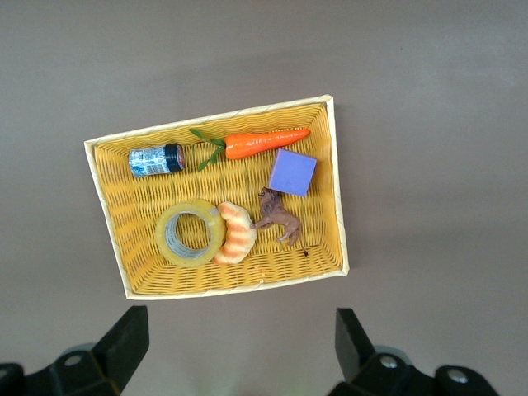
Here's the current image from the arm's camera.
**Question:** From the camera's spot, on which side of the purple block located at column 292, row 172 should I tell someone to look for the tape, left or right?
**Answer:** Left.

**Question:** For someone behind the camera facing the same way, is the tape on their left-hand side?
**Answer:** Yes.

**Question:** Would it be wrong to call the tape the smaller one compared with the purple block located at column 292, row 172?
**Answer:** Yes.

